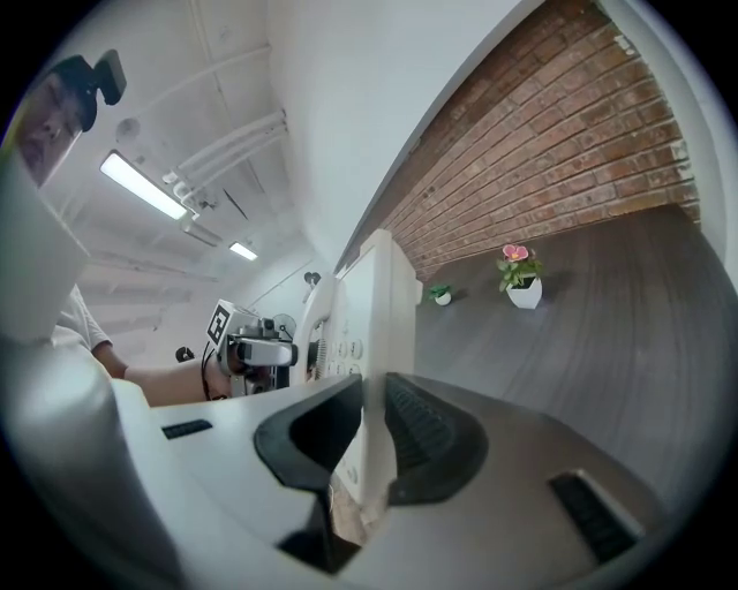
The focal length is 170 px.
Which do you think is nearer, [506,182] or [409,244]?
[506,182]

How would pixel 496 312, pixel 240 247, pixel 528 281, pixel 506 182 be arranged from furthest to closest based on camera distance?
1. pixel 240 247
2. pixel 506 182
3. pixel 496 312
4. pixel 528 281

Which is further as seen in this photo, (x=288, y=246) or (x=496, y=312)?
(x=288, y=246)

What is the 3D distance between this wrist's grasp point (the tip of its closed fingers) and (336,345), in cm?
4.8

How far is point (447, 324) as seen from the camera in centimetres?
54.5

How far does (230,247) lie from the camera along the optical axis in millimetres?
2651

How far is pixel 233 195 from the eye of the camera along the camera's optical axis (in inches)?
78.31

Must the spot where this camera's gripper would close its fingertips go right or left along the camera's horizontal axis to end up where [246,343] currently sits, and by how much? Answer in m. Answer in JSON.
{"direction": "left", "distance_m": 0.148}

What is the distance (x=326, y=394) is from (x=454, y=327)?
0.513 m

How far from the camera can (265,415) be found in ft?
0.156

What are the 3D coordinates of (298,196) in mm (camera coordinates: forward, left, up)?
(2669, 1342, 1592)

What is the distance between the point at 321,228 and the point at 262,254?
2.715m

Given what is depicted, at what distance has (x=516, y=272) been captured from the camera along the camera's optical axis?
33.8 cm

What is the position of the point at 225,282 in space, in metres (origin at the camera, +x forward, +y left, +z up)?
(3.991, 4.216, 0.138)

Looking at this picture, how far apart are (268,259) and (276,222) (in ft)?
4.411

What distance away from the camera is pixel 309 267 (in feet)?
15.934

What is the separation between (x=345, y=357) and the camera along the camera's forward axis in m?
0.131

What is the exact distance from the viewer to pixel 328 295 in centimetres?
18.1

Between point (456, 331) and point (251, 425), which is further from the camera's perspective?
point (456, 331)

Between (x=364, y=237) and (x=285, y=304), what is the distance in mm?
3668

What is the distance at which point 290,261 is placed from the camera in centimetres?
467.4

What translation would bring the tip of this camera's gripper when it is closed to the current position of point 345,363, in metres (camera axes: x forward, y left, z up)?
(0.023, 0.017, -0.007)

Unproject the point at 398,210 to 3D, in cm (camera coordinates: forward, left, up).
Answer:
(122.2, -17.2, 57.8)

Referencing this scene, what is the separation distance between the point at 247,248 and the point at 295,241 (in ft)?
5.406

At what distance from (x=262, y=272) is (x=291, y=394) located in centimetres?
536.4

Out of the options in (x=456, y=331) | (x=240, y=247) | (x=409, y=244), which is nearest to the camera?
(x=456, y=331)

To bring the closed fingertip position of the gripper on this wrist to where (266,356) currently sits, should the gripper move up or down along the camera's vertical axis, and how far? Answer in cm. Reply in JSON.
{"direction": "down", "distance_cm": 2.3}
